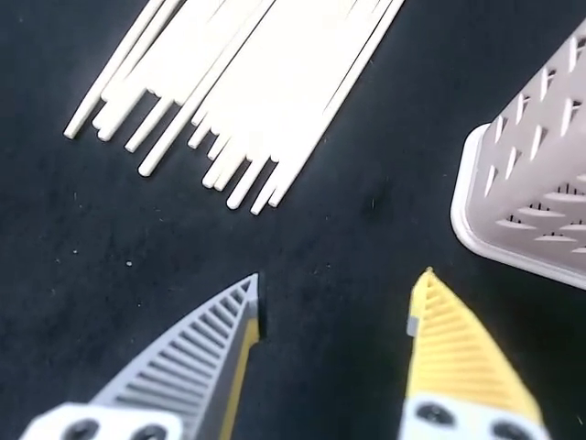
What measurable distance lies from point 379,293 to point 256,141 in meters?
0.092

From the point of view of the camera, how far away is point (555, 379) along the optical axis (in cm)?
17.8

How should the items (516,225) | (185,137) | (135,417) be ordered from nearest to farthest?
(135,417) < (516,225) < (185,137)

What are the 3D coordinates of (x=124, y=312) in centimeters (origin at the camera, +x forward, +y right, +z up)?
(17.6, -6.7, -4.1)

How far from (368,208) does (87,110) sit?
5.68 inches

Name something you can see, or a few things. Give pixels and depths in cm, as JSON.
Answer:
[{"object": "chopsticks", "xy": [248, 82], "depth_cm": 21.4}]

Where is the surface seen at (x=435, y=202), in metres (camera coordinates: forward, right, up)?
(0.201, 0.073, 0.006)

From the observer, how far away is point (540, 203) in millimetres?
145

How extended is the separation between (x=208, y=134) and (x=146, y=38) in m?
0.065

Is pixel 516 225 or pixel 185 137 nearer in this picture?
pixel 516 225

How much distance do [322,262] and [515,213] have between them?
0.079 meters

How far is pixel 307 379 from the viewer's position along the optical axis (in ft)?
0.564

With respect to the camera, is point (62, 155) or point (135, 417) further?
point (62, 155)

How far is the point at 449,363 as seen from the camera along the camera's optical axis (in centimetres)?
9.3

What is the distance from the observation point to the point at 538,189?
0.472 ft

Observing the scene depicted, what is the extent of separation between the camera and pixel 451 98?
220 mm

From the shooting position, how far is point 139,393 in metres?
0.082

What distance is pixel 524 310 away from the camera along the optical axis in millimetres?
187
